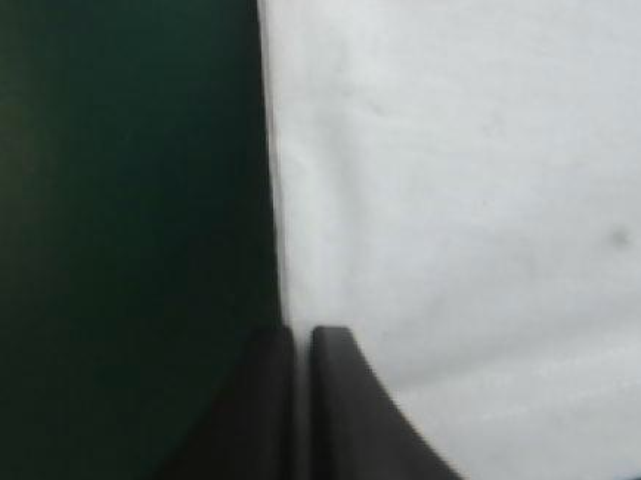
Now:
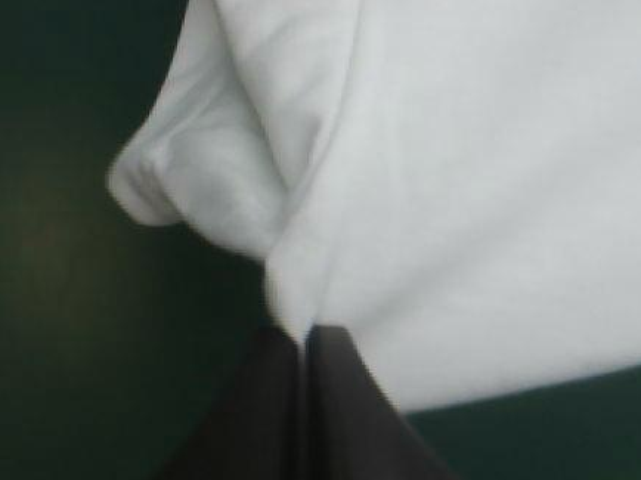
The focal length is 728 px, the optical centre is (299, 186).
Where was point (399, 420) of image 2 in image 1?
on the gripper
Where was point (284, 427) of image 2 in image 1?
on the gripper
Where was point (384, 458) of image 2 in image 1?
on the gripper
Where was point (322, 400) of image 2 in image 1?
on the gripper
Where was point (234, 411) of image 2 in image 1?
on the gripper
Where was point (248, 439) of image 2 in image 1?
on the gripper
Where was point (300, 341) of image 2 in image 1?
on the gripper
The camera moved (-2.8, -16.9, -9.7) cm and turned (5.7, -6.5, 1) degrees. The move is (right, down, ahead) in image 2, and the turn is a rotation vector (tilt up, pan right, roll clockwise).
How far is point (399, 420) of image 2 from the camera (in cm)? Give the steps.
In image 1: it moves with the camera, so can't triangulate
Depth by eye ≈ 8.8 cm
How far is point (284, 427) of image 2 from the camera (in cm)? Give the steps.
In image 1: it moves with the camera, so can't triangulate
Depth by eye ≈ 8.8 cm
